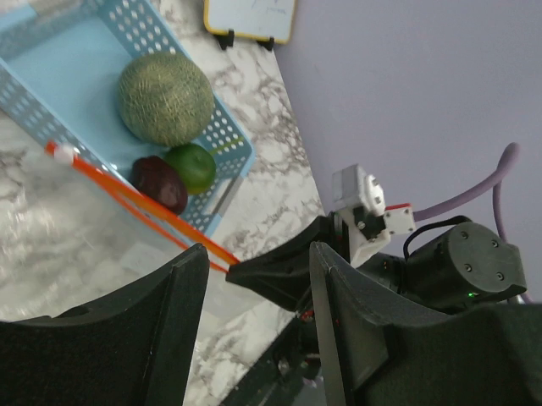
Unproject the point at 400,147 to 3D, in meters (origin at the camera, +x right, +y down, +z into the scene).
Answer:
(0.291, -0.137, 0.758)

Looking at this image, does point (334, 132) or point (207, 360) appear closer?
point (207, 360)

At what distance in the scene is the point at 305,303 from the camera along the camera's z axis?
32.5cm

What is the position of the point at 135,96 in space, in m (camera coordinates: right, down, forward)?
(-0.160, -0.128, 0.381)

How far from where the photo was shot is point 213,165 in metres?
0.493

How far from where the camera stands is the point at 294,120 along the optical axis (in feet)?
2.696

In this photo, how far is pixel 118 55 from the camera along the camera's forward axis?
18.03 inches

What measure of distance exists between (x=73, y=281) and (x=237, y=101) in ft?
1.435

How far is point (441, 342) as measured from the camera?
4.0 cm

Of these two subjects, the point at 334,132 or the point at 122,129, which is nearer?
the point at 122,129

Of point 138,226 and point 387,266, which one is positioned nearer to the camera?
point 387,266

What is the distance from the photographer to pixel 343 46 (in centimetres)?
75.5

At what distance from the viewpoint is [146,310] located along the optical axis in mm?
79

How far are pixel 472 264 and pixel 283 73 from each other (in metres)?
0.726

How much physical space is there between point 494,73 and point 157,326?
765 millimetres

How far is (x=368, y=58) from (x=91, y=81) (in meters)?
0.571

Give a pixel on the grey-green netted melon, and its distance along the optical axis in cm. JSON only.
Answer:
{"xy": [165, 97], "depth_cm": 38.0}

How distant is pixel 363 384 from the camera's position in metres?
0.065
